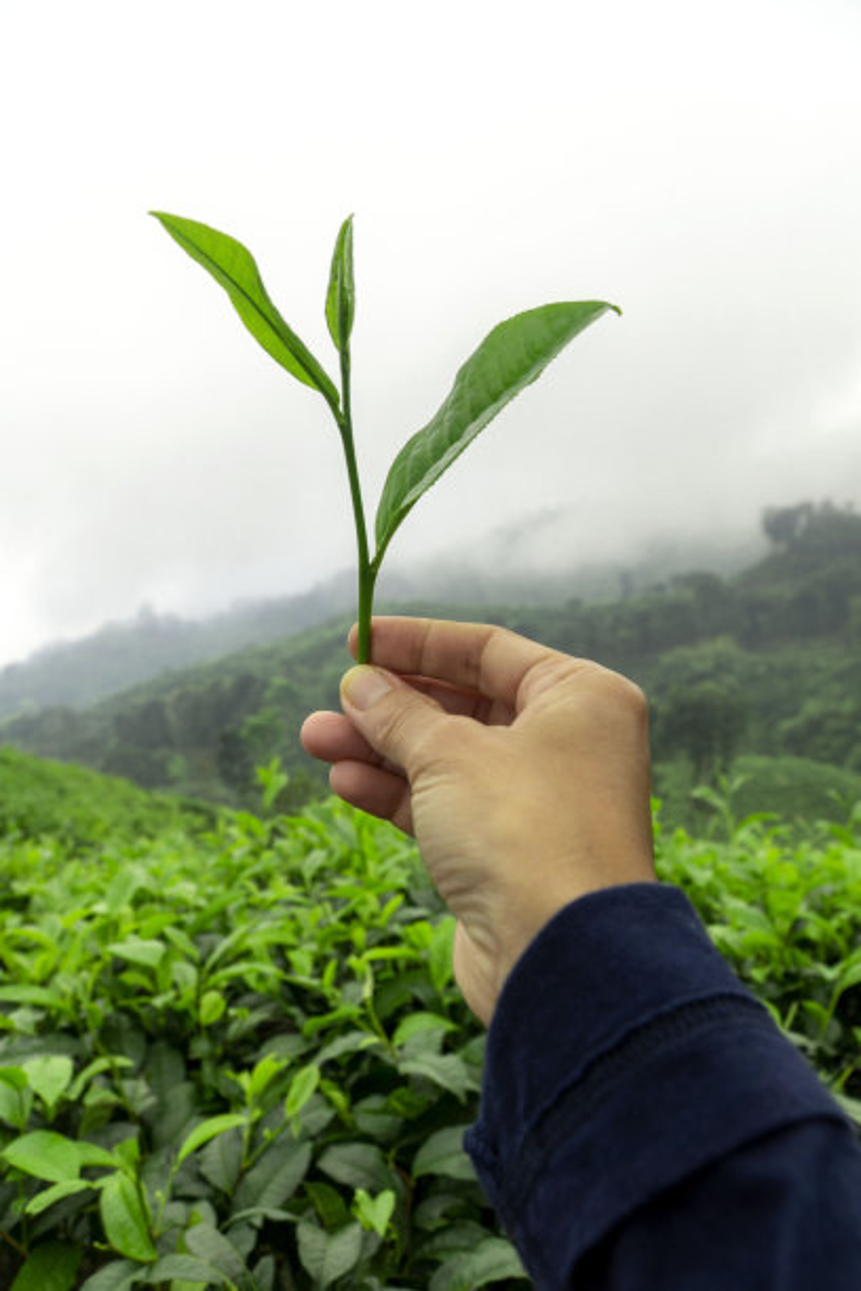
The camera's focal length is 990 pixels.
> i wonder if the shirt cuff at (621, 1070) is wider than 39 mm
yep
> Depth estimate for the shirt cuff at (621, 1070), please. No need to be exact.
I'd say 254 mm.
